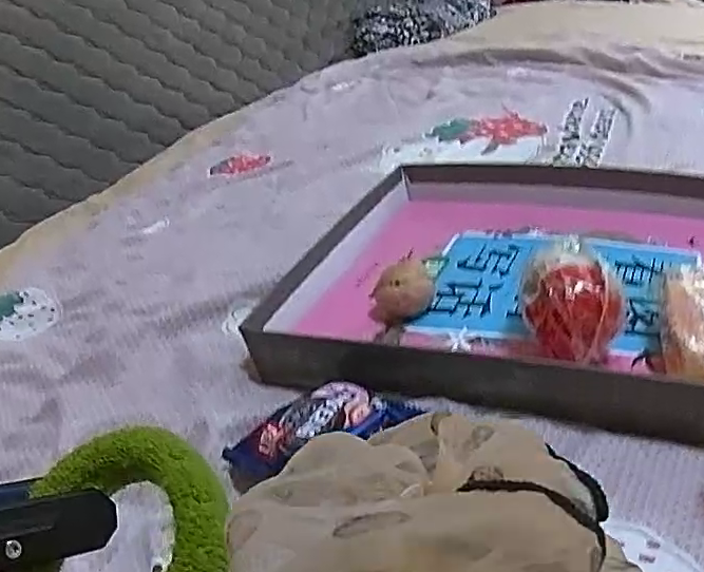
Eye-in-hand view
Depth of the cream spotted scrunchie at (420, 553) from the viewer? I need it in cm. No need to be exact. Return JSON.
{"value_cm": 8}
Quick one: the point at (659, 184) or the point at (328, 455), which is farther out from the camera? Return JSON.
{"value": "point at (659, 184)"}
The point at (240, 376): how much farther than the point at (405, 375)? I need it in cm. No need to be exact. Return JSON.
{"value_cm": 5}
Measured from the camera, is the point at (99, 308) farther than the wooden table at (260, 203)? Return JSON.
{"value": null}
